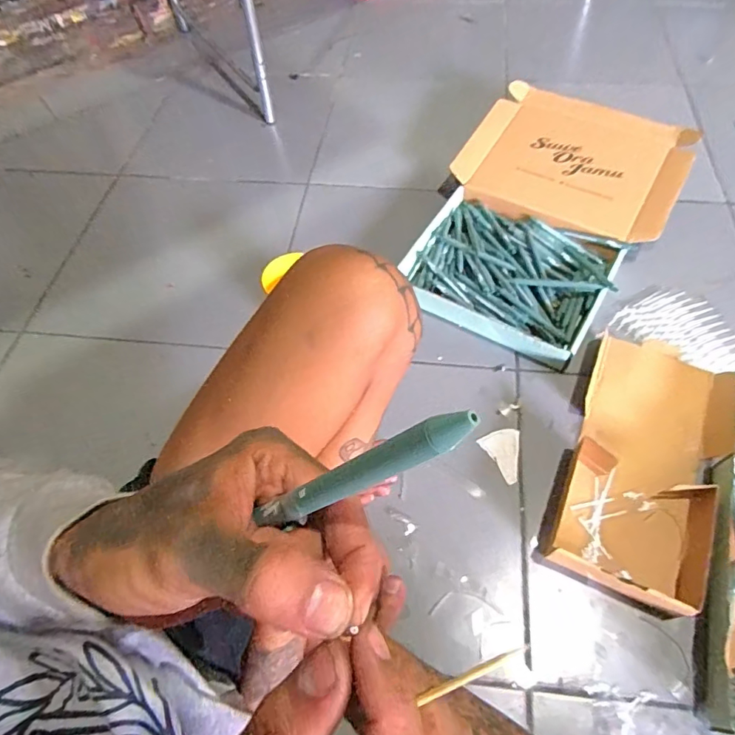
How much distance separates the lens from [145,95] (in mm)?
1163

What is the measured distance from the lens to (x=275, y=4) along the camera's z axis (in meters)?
1.356

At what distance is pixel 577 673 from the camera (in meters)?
0.533

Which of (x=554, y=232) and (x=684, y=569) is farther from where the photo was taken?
(x=554, y=232)

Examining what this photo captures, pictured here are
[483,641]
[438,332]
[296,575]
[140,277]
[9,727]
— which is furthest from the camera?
[140,277]

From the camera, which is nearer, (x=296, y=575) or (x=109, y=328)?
(x=296, y=575)

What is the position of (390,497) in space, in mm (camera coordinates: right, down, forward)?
(32, 170, 650)

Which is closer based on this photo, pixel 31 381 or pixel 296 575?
pixel 296 575

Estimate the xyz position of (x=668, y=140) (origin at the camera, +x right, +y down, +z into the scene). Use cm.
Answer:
(53.0, -39.9, 83.1)

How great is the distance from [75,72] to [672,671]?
1628mm

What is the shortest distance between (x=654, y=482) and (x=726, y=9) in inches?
51.61

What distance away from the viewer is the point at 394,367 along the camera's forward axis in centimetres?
36.8

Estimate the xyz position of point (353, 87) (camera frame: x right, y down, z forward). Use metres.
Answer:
(-0.031, -0.674, 1.166)

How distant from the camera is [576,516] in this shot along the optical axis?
61.3 centimetres

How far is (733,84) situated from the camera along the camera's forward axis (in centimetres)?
101.3

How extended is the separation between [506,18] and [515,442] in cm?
113.5

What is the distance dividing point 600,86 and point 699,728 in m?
1.149

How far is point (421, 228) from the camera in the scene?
83.5 centimetres

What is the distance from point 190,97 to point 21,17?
39.2 centimetres

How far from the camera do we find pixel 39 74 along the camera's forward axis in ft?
3.849

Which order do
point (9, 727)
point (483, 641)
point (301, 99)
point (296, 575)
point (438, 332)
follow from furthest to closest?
point (301, 99) → point (438, 332) → point (483, 641) → point (9, 727) → point (296, 575)

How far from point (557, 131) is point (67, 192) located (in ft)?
3.261

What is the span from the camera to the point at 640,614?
55.4 cm
